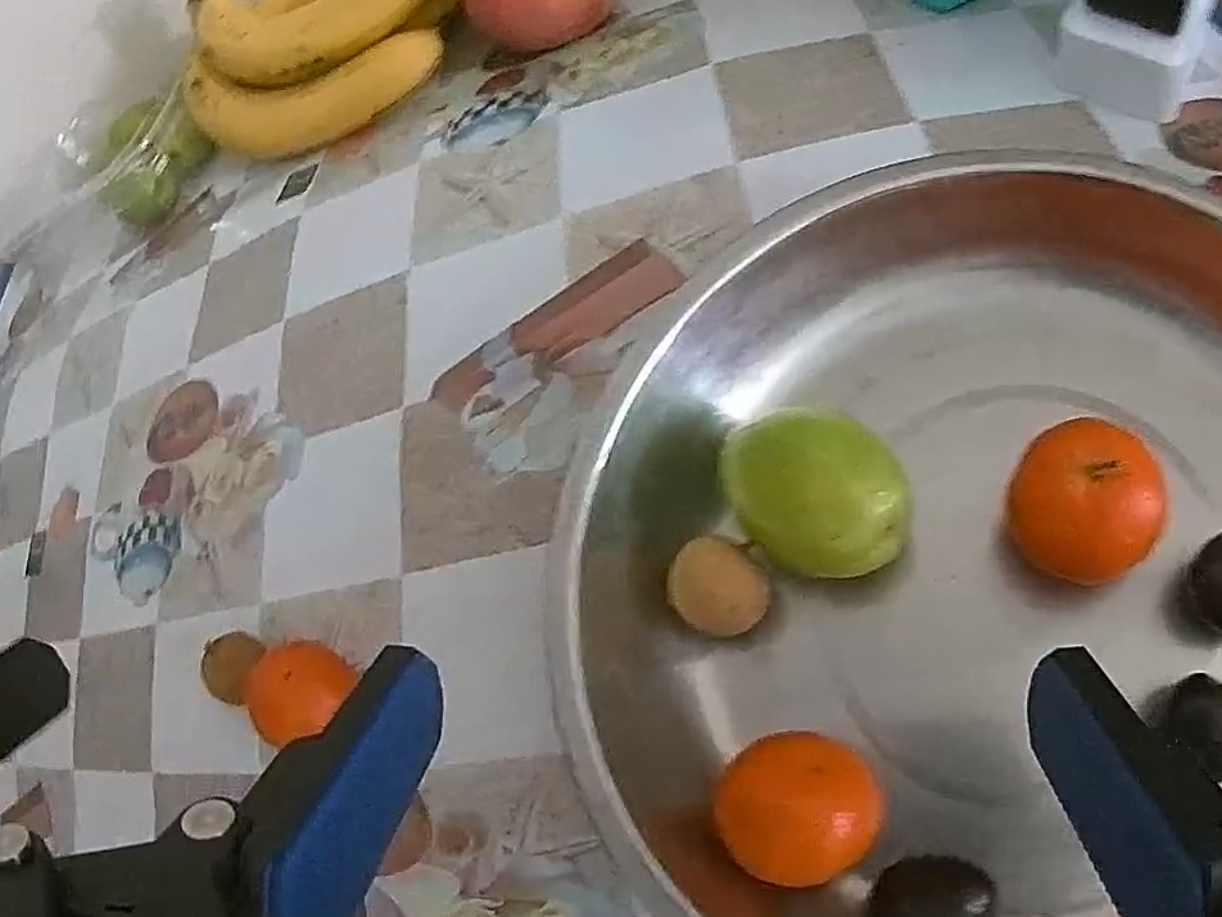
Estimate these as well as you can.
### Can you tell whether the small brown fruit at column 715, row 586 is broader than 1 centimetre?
yes

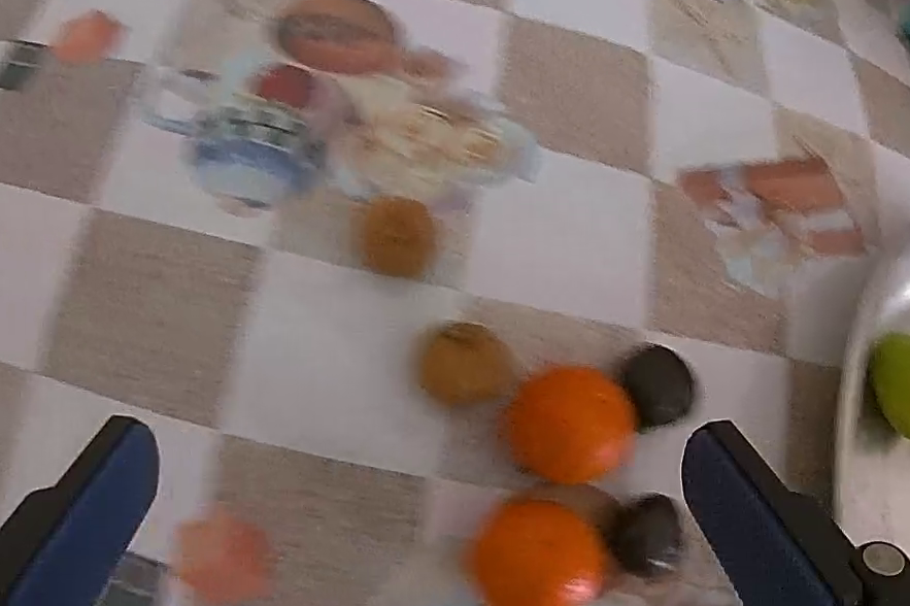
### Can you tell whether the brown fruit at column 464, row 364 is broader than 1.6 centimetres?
yes

